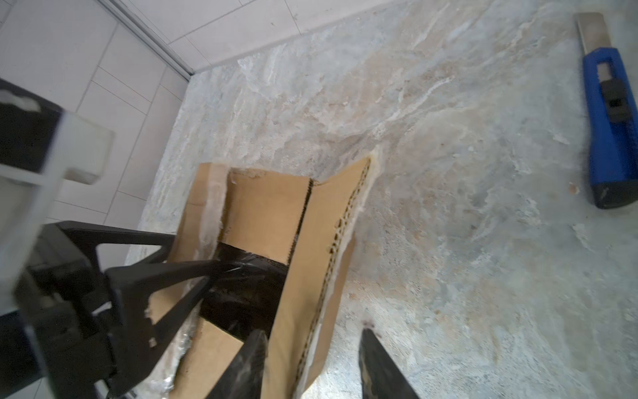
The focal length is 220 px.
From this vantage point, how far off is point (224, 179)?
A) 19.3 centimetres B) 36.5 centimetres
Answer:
A
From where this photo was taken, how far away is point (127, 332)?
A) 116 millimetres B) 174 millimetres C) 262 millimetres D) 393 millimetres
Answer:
A
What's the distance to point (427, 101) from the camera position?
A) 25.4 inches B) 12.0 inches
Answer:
B
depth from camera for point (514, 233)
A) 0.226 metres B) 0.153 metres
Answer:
A
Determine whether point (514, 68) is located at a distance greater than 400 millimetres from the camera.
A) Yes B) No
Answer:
B
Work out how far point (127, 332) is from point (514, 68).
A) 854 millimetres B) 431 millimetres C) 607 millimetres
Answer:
B
